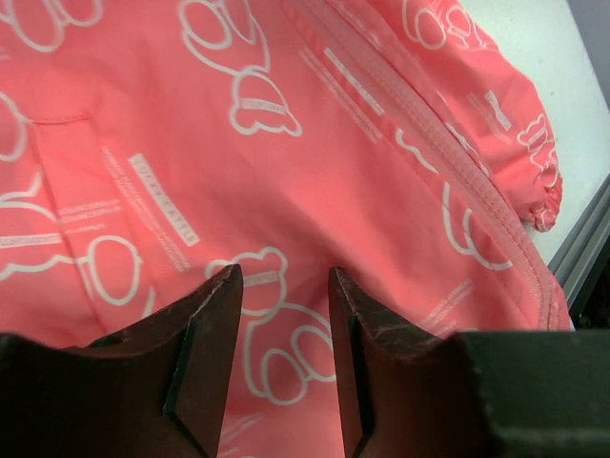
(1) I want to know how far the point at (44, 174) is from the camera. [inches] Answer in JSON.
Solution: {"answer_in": 5.4}
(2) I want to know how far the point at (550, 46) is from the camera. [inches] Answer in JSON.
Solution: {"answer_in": 16.7}
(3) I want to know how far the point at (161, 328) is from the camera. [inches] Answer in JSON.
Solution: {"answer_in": 3.3}
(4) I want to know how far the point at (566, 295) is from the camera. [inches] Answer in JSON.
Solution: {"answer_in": 14.0}
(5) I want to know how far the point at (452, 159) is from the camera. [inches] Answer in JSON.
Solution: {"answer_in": 6.1}
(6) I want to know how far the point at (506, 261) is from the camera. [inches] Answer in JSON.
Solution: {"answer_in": 6.0}
